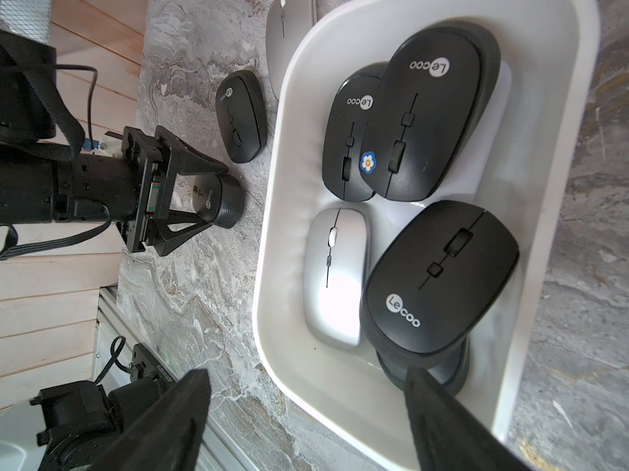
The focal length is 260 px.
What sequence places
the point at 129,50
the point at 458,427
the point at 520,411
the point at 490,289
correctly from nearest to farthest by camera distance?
the point at 458,427
the point at 490,289
the point at 520,411
the point at 129,50

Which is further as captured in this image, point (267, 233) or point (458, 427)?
point (267, 233)

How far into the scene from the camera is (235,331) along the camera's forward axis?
1.047 feet

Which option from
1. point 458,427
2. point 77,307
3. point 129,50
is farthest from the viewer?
point 77,307

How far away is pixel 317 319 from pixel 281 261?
0.06 metres

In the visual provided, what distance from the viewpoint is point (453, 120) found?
5.50 inches

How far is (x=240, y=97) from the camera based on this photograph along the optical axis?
0.28m

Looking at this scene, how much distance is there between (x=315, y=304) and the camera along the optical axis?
22.4 cm

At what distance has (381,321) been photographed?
0.15m

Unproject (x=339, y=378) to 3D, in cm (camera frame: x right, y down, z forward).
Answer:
(1.8, 9.8, 19.6)

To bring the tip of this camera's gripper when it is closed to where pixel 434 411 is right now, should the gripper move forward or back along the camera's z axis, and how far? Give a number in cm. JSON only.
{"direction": "back", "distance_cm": 1.8}

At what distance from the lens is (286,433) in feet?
0.90

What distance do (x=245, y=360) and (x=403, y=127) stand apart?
0.926 feet

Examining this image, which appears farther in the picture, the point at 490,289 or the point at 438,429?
the point at 490,289

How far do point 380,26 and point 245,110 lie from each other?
161mm

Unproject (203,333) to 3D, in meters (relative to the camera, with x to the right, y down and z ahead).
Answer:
(-0.150, 0.124, 0.355)

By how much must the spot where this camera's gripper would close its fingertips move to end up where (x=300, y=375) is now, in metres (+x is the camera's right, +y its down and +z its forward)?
(-0.010, 0.046, 0.099)

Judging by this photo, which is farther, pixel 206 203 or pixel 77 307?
pixel 77 307

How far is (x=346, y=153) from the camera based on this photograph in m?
0.20

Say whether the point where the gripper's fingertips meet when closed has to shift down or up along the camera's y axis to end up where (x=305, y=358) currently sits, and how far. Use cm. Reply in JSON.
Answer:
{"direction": "down", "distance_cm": 4.1}

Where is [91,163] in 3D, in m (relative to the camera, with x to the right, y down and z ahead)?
(-0.182, -0.055, 0.209)

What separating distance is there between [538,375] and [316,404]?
13.6 centimetres

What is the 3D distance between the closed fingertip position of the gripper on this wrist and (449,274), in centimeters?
9.1

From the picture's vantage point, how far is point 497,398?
0.12 m

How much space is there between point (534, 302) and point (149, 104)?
0.56m

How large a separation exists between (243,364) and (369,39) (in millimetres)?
320

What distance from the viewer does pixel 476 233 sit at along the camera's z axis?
0.14m
